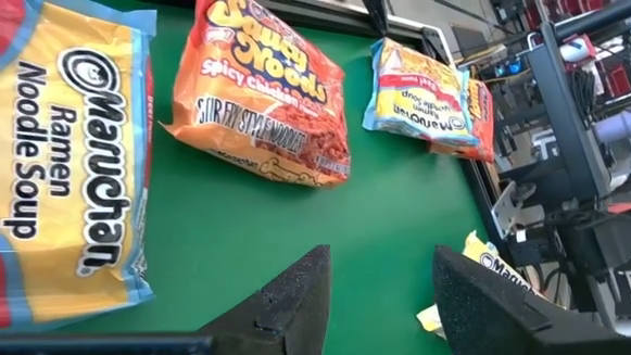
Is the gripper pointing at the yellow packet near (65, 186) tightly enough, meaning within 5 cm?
No.
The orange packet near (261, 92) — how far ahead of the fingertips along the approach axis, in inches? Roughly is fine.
About 5 in.
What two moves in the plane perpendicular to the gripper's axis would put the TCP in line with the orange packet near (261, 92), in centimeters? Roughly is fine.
Left 6 cm / up 4 cm.
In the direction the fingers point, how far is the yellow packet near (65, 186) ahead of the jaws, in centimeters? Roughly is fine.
About 3 cm.
